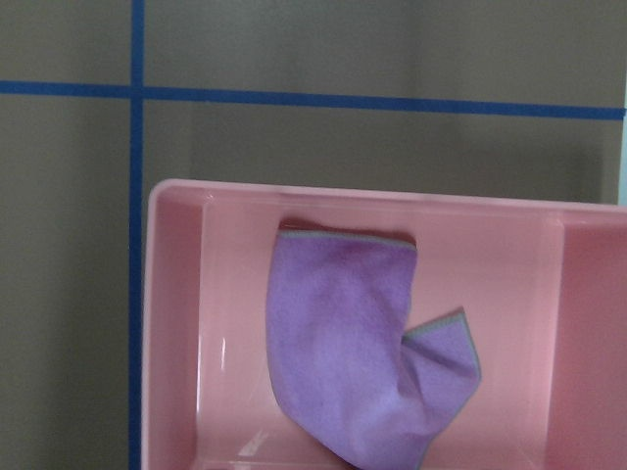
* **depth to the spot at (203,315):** 37.7 cm
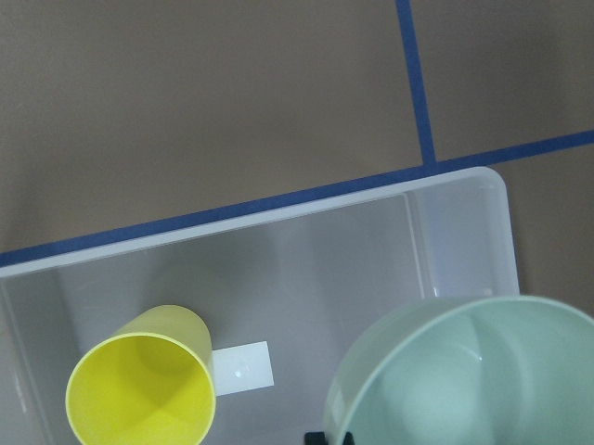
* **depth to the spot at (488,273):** 33.0 cm
